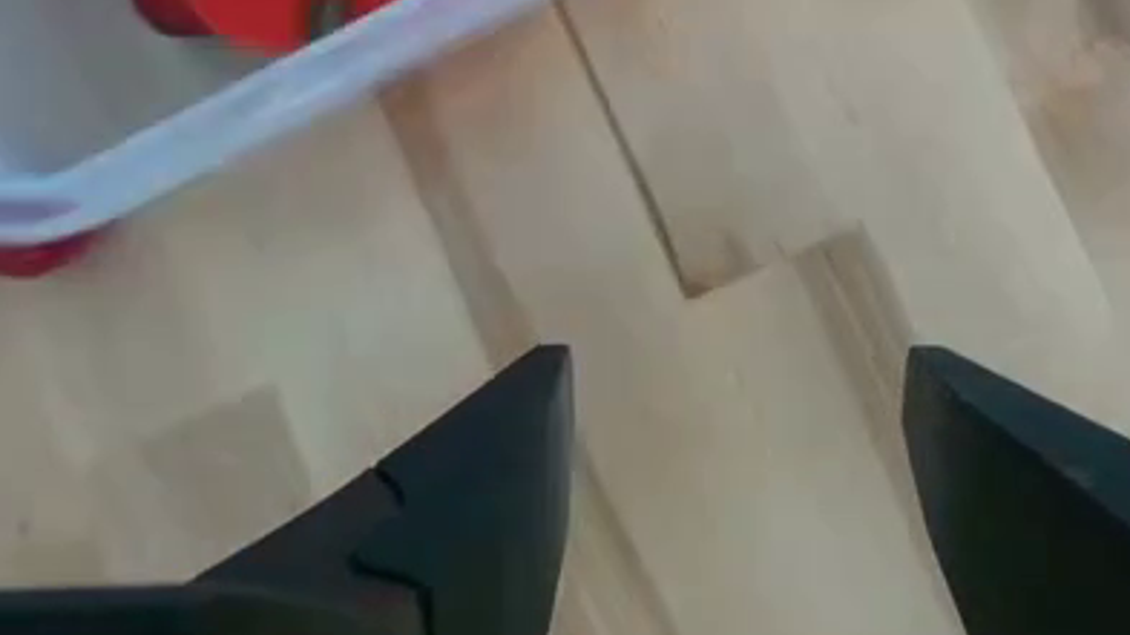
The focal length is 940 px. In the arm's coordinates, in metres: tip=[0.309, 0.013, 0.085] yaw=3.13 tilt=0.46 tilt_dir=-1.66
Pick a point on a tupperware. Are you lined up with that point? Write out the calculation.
Tupperware: at (337, 58)
Spot straight below the gripper: (709, 354)
Offset right in the picture ≈ -0.059 m
Offset up in the picture ≈ 0.044 m
Picture right, in the arm's axes = (cos(yaw), sin(yaw)) = (cos(3.13), sin(3.13)) = (-1.000, 0.012)
Picture up, in the arm's axes = (-sin(yaw), cos(yaw)) = (-0.012, -1.000)
Move = offset right × picture right + offset up × picture up = -0.059 × (-1.000, 0.012) + 0.044 × (-0.012, -1.000) = (0.058, -0.045) m
New position = tip + move = (0.309, 0.013) + (0.058, -0.045) = (0.367, -0.032) m
Distance to move = √(0.058² + (-0.045)²) = 0.073 m
Lined up (within 0.02 m)? 0.073 ≥ 0.02, so no
